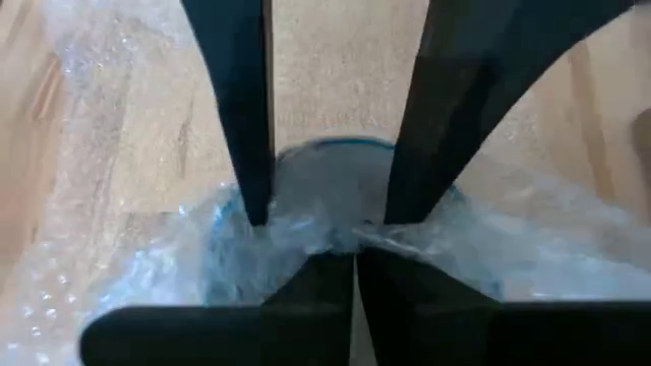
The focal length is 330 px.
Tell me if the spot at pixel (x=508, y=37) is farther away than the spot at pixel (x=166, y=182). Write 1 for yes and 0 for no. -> 0
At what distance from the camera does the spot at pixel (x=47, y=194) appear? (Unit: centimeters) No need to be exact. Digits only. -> 21
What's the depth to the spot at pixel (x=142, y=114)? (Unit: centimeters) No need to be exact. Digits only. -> 23
